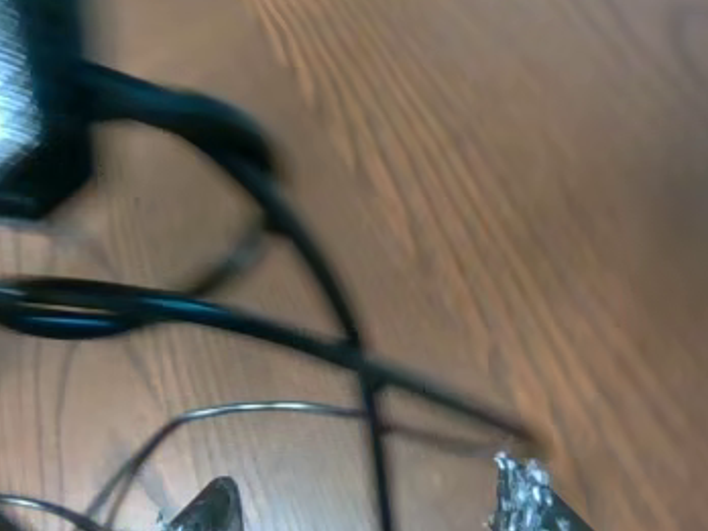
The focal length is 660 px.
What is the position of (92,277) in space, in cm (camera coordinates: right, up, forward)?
(-19.0, -0.9, 48.0)

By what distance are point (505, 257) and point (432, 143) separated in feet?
0.351

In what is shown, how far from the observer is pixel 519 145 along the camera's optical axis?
0.439m

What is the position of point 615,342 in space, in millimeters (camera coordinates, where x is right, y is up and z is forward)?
(141, -42, 353)

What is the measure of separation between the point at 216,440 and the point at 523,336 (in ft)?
0.616

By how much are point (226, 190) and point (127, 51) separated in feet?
0.725

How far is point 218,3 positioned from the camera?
0.616 metres

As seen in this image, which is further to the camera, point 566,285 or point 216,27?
point 216,27

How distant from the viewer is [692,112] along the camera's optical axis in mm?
417

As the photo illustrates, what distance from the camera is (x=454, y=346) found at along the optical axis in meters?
0.376

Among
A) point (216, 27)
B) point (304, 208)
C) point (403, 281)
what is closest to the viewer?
point (403, 281)

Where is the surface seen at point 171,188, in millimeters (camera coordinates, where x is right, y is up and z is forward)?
(-138, 58, 505)

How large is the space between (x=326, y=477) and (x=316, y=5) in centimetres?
40.4

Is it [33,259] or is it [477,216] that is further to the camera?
[33,259]

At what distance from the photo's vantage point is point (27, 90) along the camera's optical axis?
0.232 ft

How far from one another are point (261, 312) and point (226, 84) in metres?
0.225

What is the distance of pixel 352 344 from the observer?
15.53 inches

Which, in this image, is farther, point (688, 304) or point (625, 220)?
point (625, 220)

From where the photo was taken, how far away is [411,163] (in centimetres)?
45.5

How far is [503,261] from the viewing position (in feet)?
1.303

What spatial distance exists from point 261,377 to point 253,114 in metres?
0.225

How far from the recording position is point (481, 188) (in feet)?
1.410

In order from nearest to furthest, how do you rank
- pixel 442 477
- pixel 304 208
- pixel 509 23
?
pixel 442 477
pixel 304 208
pixel 509 23
